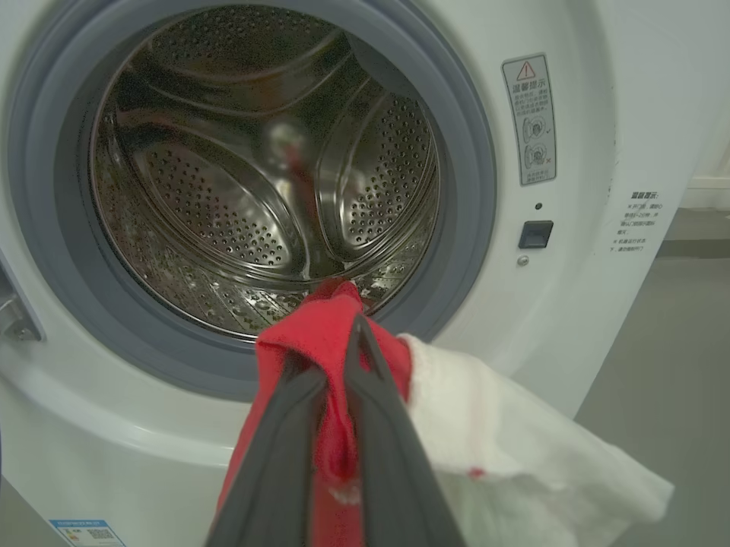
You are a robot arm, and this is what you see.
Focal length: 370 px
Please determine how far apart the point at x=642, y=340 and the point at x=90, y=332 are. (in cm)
approx. 116.9 cm
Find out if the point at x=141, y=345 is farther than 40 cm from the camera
nope
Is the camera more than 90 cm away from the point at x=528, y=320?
nope
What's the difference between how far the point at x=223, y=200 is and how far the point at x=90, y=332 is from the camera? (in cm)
approx. 34.1 cm
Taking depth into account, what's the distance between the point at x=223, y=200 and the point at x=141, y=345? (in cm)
approx. 37.6 cm
